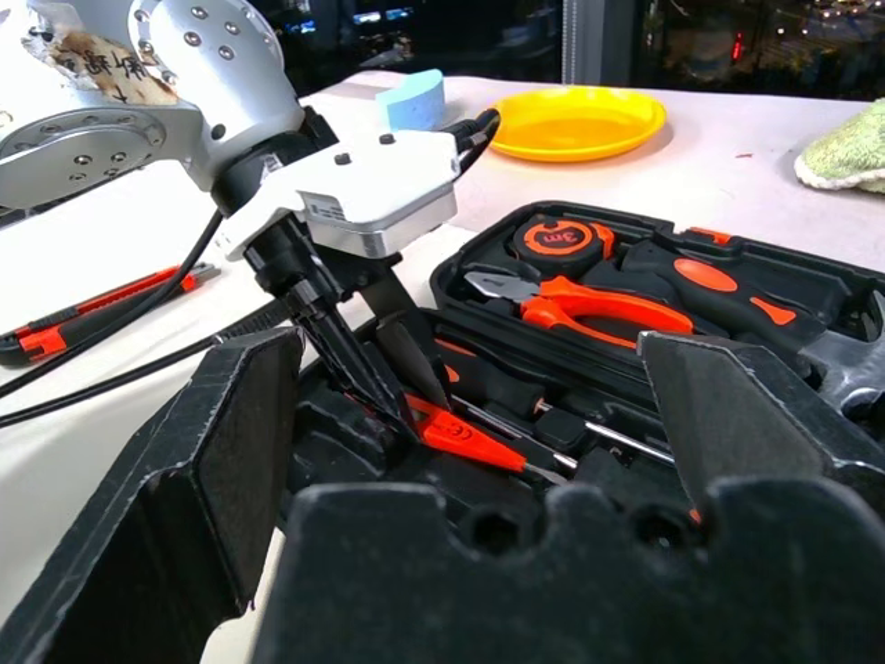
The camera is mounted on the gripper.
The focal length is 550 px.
**How long is the tester in actual size? A rough figure will do.**
about 52 millimeters

**Width across the tester, please. A rough figure will do.**
about 15 millimeters

**Can you tell me whether the orange-and-black utility knife or the tester is closer to the camera?**
the tester

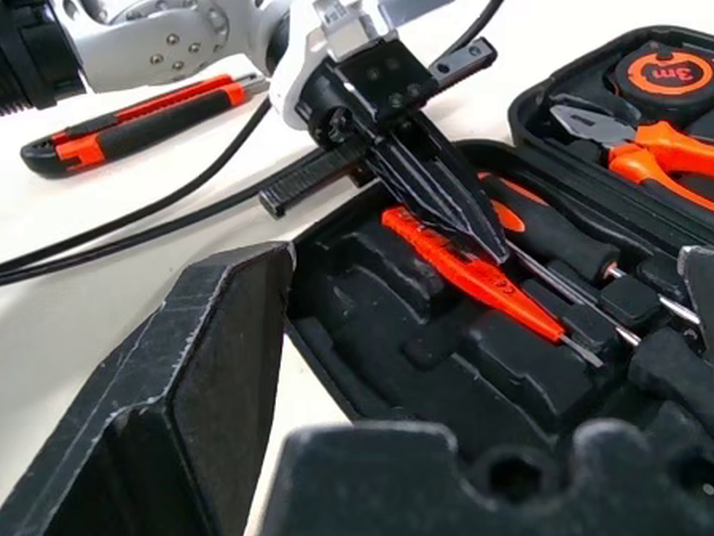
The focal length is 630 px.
**How long is the orange-and-black utility knife in actual size? A rough figure will do.**
about 145 millimeters

**Can you tell me whether the orange-and-black utility knife or the slim orange tester screwdriver is closer to the camera?**
the slim orange tester screwdriver

